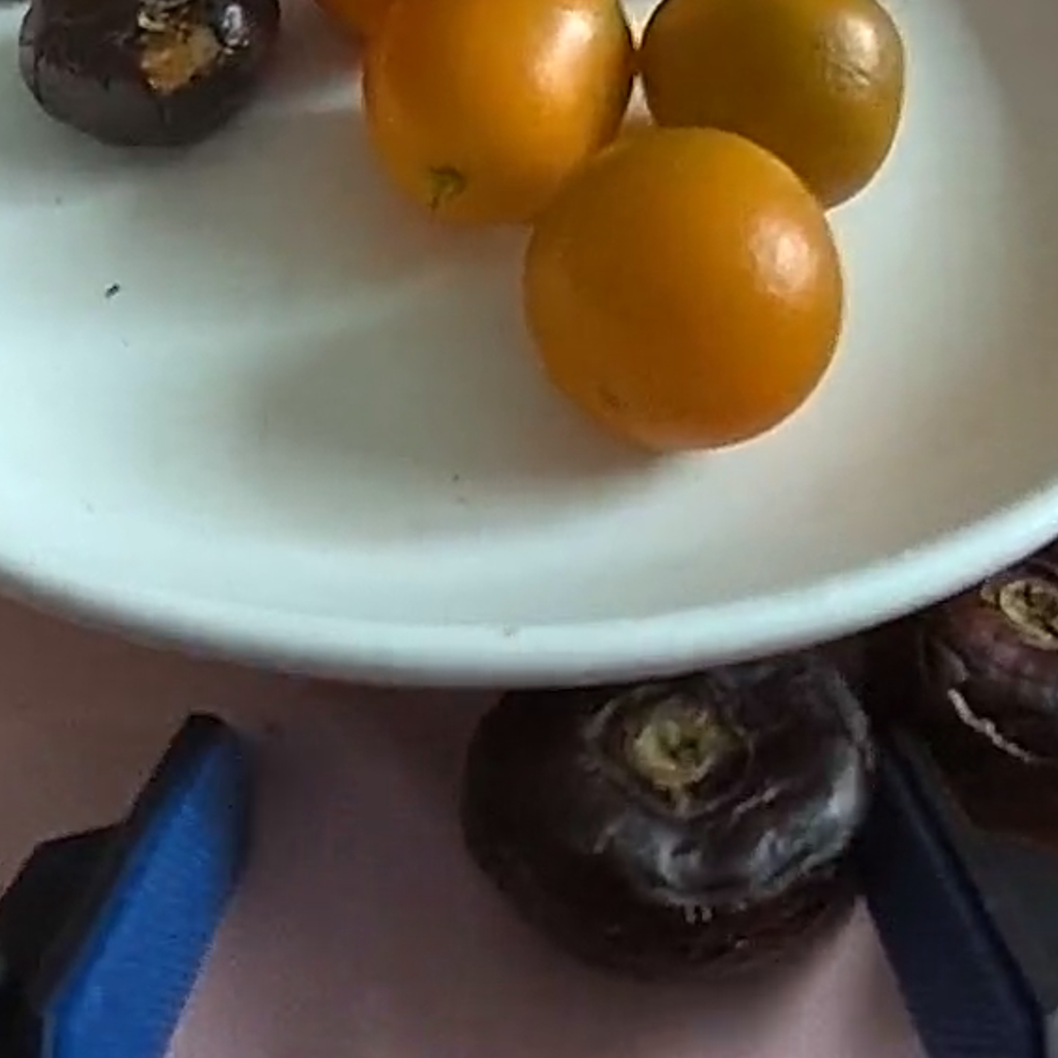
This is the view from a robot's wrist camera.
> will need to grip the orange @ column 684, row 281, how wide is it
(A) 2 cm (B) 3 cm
(B)
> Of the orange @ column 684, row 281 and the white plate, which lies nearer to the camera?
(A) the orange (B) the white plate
(A)
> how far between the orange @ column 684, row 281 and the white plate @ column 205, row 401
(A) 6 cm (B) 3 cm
(A)
